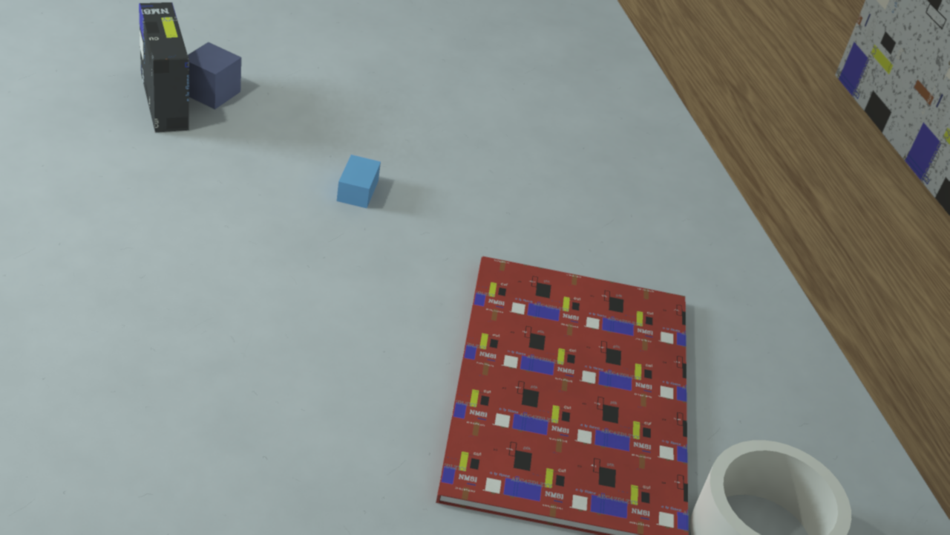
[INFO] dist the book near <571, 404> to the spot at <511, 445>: 62 millimeters
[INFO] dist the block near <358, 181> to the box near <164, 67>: 188 millimeters
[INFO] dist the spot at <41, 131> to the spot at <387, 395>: 403 millimeters
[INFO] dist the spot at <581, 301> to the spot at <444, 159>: 210 millimeters
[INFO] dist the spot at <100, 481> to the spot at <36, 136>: 374 millimeters
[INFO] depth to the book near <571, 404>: 883 millimeters
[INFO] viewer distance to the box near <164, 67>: 1019 millimeters
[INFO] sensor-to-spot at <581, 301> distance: 968 millimeters
